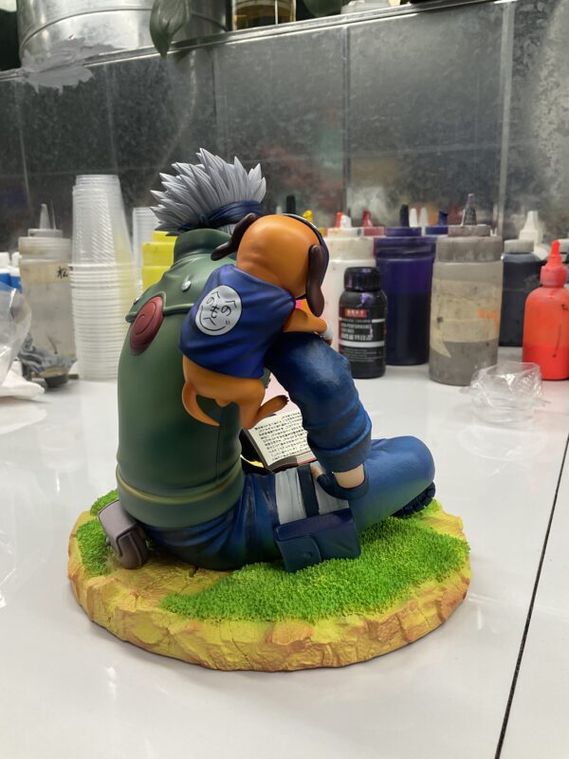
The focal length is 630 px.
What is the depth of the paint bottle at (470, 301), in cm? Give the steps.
Endpoints: (470, 193), (458, 386)
Physical size ≈ 19.0 cm
Size in the image = sqrt((470 - 458)^2 + (386 - 193)^2) = 193 px
Depth = focal length * physical size / size in the image = 630 * 19.0 / 193 = 62.0 cm
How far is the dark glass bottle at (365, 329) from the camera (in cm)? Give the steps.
Endpoints: (362, 266), (362, 379)
Physical size ≈ 11.7 cm
Size in the image = 379 - 266 = 113 px
Depth = focal length * physical size / size in the image = 630 * 11.7 / 113 = 65.2 cm
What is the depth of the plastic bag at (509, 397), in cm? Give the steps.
Endpoints: (467, 393), (542, 393)
Physical size ≈ 6.3 cm
Size in the image = 542 - 467 = 75 px
Depth = focal length * physical size / size in the image = 630 * 6.3 / 75 = 52.9 cm
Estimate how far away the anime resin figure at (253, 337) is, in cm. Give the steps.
Endpoints: (234, 159), (234, 570)
Physical size ≈ 20.1 cm
Size in the image = 570 - 159 = 411 px
Depth = focal length * physical size / size in the image = 630 * 20.1 / 411 = 30.8 cm
